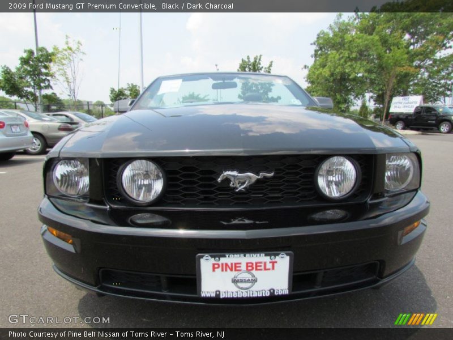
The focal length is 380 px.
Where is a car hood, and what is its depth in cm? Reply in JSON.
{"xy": [233, 132], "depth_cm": 159.5}
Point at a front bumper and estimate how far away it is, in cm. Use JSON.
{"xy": [180, 248], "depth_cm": 144.8}
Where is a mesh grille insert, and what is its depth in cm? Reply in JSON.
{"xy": [260, 193], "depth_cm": 156.7}
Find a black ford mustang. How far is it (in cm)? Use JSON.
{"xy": [231, 197], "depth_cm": 154.4}
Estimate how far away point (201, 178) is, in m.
1.555
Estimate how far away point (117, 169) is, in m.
1.550
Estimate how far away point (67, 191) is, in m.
1.625
